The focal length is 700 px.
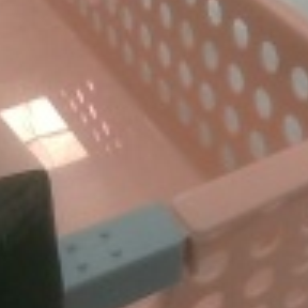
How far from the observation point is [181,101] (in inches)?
10.03

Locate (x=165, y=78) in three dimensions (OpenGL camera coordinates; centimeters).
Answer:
(0.5, 2.8, -26.1)

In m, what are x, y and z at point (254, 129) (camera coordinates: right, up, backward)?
(0.032, 0.007, -0.214)

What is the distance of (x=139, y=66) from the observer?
27.9 centimetres

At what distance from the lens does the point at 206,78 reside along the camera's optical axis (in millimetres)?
232

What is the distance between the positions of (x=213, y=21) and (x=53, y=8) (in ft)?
0.497

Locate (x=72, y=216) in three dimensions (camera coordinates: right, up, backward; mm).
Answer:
(-26, -21, -248)

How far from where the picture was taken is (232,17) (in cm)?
20.8

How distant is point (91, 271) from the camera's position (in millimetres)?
120

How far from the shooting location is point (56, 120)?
0.946 feet

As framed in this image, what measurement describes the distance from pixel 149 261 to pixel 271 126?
9.3 centimetres

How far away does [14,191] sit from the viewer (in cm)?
8.8

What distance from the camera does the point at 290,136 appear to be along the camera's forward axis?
0.646 feet

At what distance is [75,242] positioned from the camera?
0.406 ft
